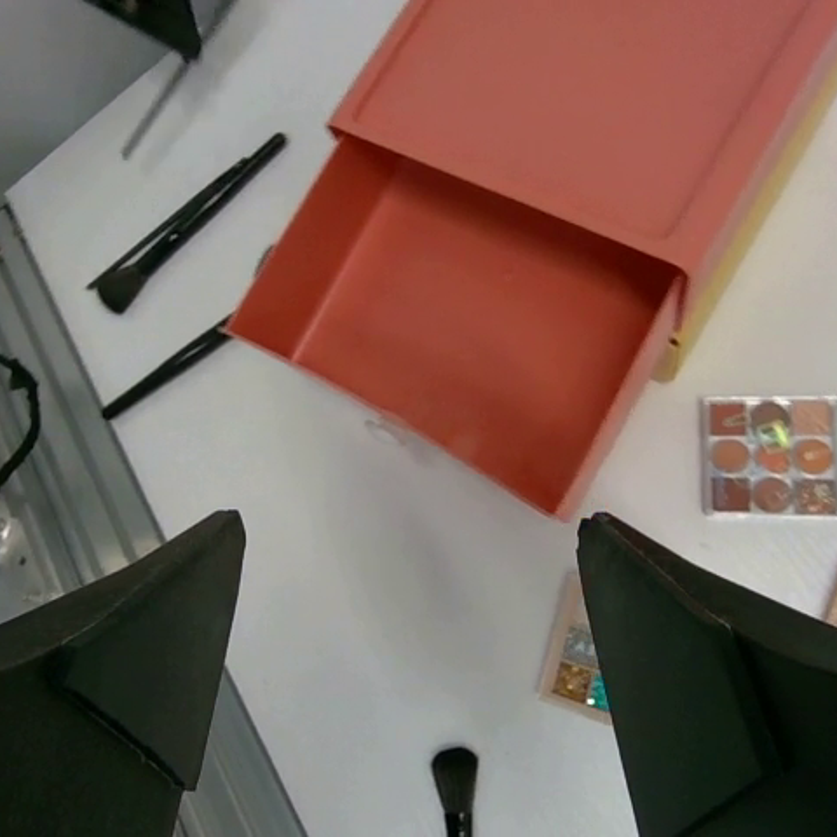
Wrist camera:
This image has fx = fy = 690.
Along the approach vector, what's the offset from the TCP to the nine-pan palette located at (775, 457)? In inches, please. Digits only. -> 5.7
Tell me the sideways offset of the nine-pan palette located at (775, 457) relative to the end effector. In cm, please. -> right by 19.4
